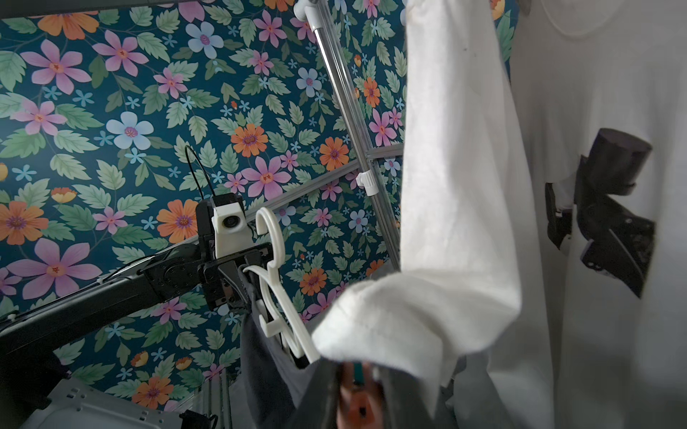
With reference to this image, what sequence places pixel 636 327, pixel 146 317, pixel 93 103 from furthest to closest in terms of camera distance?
pixel 146 317 → pixel 93 103 → pixel 636 327

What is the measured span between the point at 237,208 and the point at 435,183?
0.28m

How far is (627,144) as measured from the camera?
0.17 m

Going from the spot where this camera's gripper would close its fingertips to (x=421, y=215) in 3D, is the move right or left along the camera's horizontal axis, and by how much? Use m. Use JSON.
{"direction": "right", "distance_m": 0.027}

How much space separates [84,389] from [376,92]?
2.838ft

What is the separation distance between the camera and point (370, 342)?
71 millimetres

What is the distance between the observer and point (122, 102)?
1.937 ft

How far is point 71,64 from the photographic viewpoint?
0.54 meters

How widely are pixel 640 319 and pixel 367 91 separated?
0.78 meters

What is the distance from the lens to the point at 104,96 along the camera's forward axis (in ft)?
1.89

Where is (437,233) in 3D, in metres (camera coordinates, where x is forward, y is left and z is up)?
(0.096, -0.033, -0.009)

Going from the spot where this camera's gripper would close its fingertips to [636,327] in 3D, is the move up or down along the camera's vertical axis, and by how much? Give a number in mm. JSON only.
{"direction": "down", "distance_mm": 32}

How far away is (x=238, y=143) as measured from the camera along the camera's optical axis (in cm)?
71.8

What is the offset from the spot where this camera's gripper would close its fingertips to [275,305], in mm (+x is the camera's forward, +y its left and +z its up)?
(126, 73, -32)

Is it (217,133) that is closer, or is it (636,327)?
(636,327)

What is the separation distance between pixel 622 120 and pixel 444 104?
186mm

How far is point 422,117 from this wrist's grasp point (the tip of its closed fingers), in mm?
91

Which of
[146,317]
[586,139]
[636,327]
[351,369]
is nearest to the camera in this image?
[351,369]

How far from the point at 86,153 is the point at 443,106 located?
2.721 feet

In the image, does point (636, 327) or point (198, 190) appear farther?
point (198, 190)

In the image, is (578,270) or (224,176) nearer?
(578,270)

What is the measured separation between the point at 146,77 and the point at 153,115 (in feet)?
0.28

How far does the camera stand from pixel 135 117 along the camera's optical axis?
60.5 centimetres

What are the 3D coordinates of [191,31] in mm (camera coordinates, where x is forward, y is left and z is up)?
(640, 435, 441)

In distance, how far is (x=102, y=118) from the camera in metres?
0.58

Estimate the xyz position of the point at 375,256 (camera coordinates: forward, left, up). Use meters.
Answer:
(1.016, -0.090, -0.187)

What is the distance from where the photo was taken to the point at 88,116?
567 mm
